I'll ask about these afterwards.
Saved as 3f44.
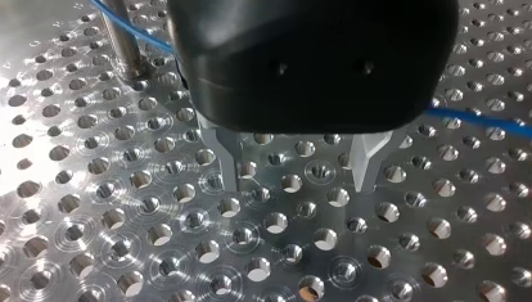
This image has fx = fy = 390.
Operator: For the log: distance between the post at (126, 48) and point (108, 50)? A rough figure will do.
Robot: 32 mm.
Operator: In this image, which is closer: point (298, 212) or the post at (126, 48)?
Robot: Point (298, 212).
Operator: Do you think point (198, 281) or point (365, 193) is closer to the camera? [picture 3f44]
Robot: Point (198, 281).
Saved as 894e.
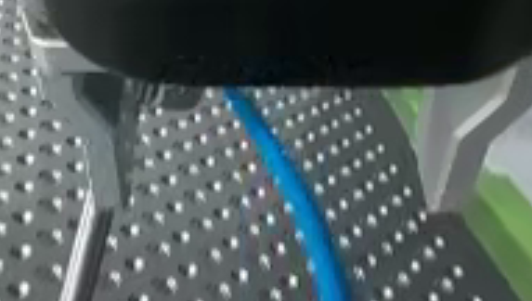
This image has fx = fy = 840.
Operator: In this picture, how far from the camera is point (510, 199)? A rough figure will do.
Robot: 439 mm.
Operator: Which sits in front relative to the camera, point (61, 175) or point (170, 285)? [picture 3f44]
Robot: Point (170, 285).
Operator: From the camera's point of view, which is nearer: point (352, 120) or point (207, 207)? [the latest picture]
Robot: Point (207, 207).
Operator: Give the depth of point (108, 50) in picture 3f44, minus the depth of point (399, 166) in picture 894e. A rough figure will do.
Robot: -216 mm.
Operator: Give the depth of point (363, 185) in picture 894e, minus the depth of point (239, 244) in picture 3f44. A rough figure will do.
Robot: 260 mm.
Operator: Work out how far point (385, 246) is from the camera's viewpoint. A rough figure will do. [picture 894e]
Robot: 365 mm.
